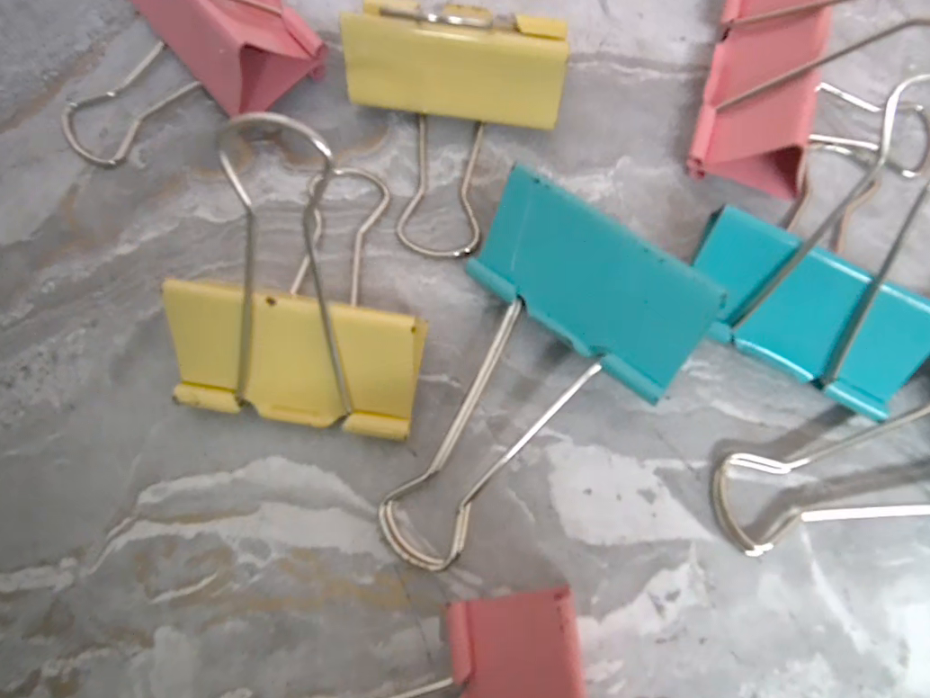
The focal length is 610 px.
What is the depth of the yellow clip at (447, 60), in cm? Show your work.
Physical size: about 4.8 cm
Endpoints: (342, 46), (564, 76)
Size in the image = sqrt((564 - 342)^2 + (76 - 46)^2) = 224 px
Depth = focal length * physical size / size in the image = 610 * 4.8 / 224 = 13.1 cm
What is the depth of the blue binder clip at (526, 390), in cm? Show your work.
Physical size: about 7.4 cm
Endpoints: (421, 566), (625, 226)
Size in the image = sqrt((625 - 421)^2 + (566 - 226)^2) = 397 px
Depth = focal length * physical size / size in the image = 610 * 7.4 / 397 = 11.4 cm
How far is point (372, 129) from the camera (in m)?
0.141
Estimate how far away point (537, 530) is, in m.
0.125
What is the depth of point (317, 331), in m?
0.115
